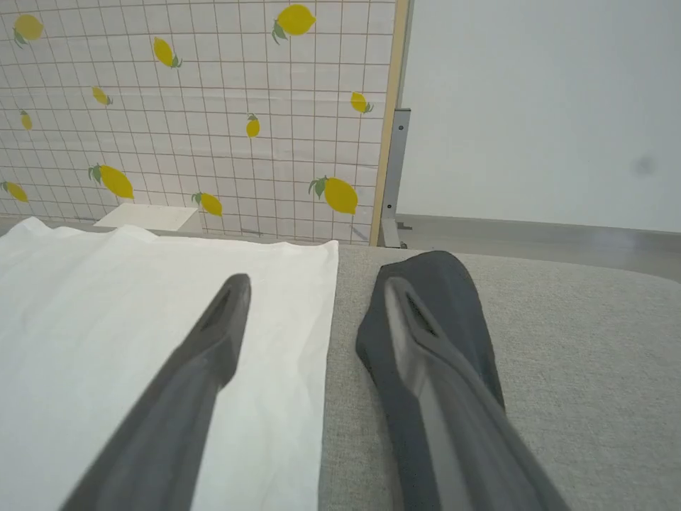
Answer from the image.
(1) Can you measure the plain white wall near (560, 107) to pixel (227, 34)? A rough figure will do. Tell me briefly.
Solution: ~79 cm
(2) Can you measure pixel (611, 107) to pixel (187, 265)? A rough figure will do. Tell me briefly.
Solution: ~103 cm
(3) Can you measure pixel (286, 181) to pixel (507, 357)? A rough figure will do. Tell me briefly.
Solution: ~69 cm
(4) Can you measure pixel (352, 69) to pixel (86, 176)? A rough figure will do. Tell me briefly.
Solution: ~75 cm
